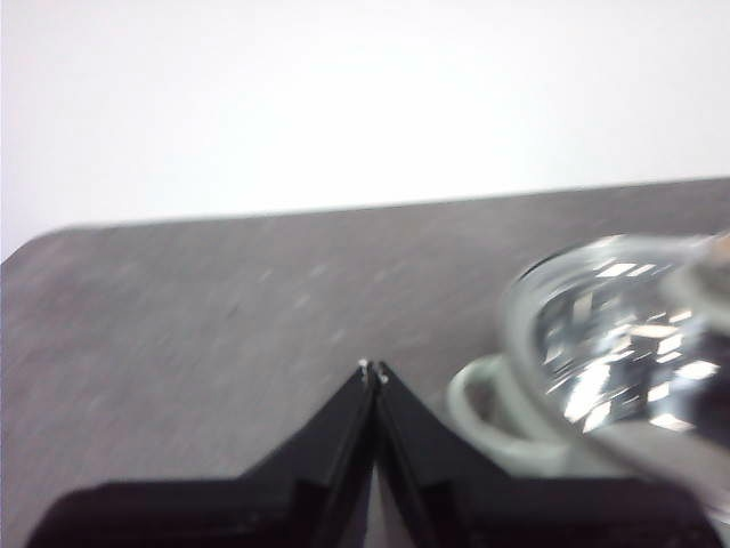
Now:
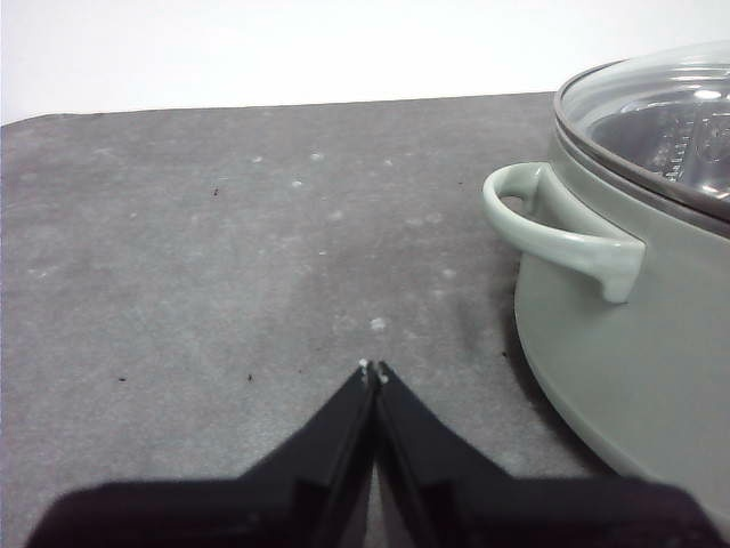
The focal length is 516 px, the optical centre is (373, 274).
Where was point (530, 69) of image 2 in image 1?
[504, 173]
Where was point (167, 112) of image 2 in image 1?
[181, 222]
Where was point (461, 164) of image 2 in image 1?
[444, 278]
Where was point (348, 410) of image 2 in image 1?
on the gripper
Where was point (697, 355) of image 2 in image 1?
hidden
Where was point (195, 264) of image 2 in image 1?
[219, 392]
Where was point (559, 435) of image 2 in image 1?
out of view
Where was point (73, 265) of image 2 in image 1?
[113, 396]
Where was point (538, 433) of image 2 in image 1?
out of view
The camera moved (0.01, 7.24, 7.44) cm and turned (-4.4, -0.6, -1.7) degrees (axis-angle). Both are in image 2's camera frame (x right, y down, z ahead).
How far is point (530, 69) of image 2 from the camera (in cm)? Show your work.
Match in image 1: (504, 173)
Lens distortion: small
Corrected for the turn = (504, 173) rotated by (4.4, 0.6, 1.7) degrees = (516, 135)
Parallax in y = 135 - 69 = 66 px
Pixels from centre = 135 - 274 = -139 px
Depth = (focal length * move down - pixels from centre * move ahead) / parallax = (516 * 7.24 - (-139) * 7.44) / 66 = (3735.84 - (-1034.16)) / 66 = 4770 / 66 = 72.3 cm
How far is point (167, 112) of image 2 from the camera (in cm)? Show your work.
Match in image 1: (181, 222)
Lens distortion: small
Corrected for the turn = (181, 222) rotated by (4.4, 0.6, 1.7) degrees = (187, 176)
Parallax in y = 176 - 112 = 64 px
Pixels from centre = 176 - 274 = -98 px
Depth = (focal length * move down - pixels from centre * move ahead) / parallax = (516 * 7.24 - (-98) * 7.44) / 64 = (3735.84 - (-729.12)) / 64 = 4464.96 / 64 = 69.8 cm
